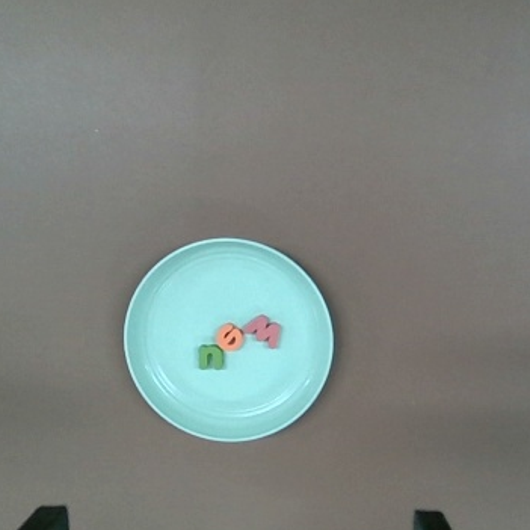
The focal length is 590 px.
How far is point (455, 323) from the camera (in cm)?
56.8
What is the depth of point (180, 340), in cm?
57.3
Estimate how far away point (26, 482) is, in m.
0.622
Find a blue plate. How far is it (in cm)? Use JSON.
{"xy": [212, 284], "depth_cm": 56.1}
